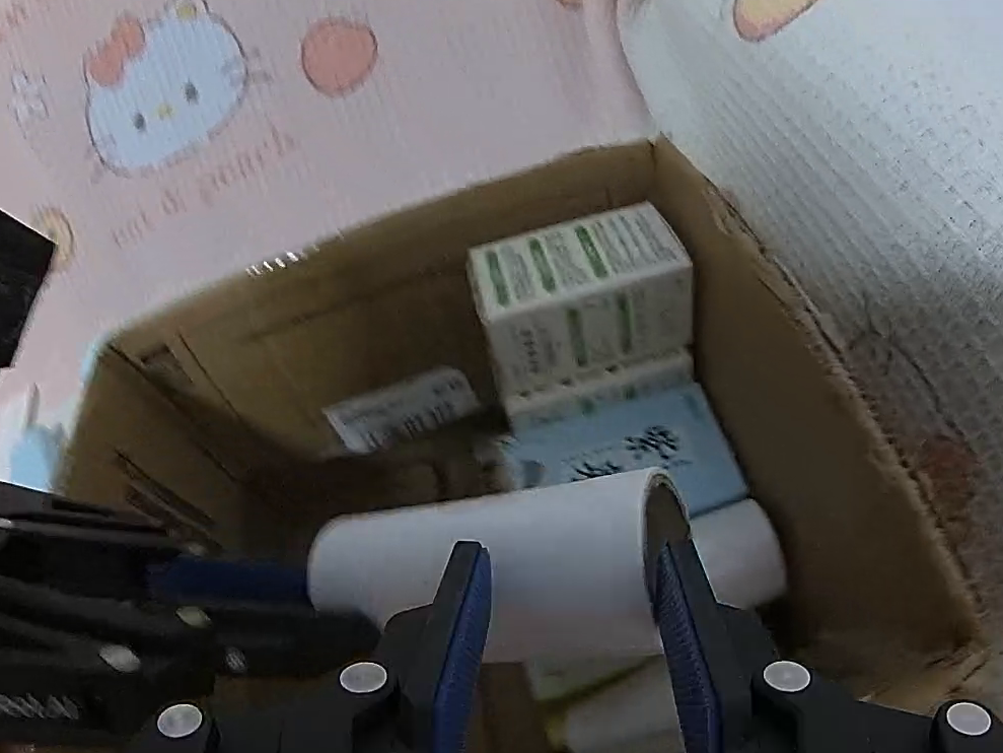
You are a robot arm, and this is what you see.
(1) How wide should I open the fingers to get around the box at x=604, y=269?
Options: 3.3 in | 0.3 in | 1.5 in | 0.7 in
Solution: 3.3 in
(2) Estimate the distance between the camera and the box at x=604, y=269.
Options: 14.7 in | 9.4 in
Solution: 9.4 in
